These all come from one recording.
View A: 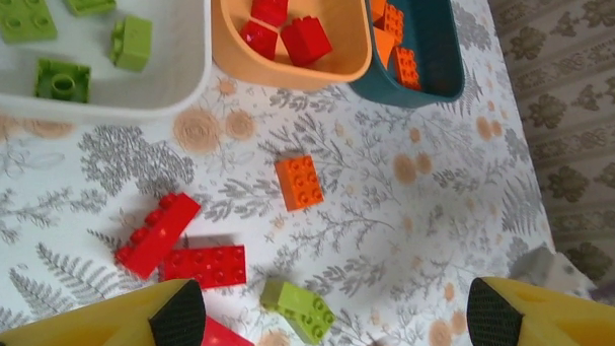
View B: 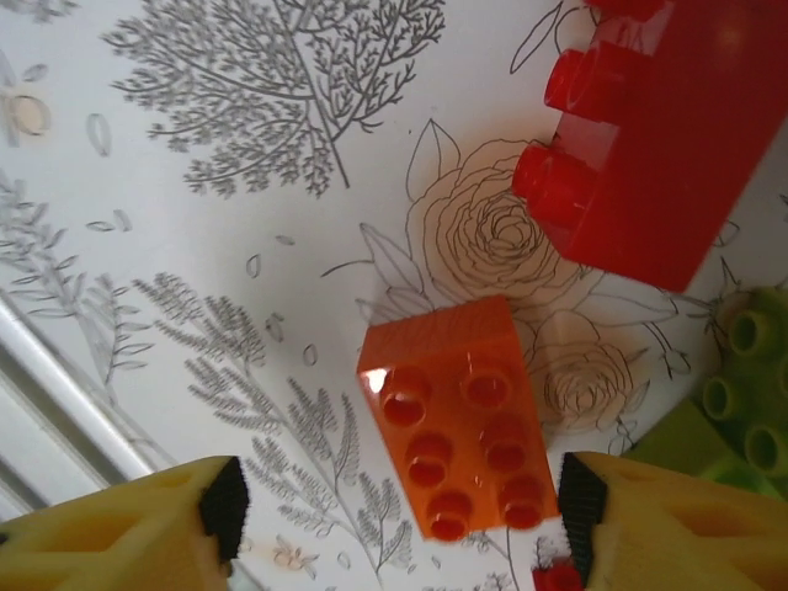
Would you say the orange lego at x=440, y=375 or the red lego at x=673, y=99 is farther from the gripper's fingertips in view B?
the red lego
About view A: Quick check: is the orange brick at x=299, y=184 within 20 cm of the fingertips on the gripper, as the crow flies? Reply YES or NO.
NO
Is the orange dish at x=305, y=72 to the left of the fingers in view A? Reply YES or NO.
YES
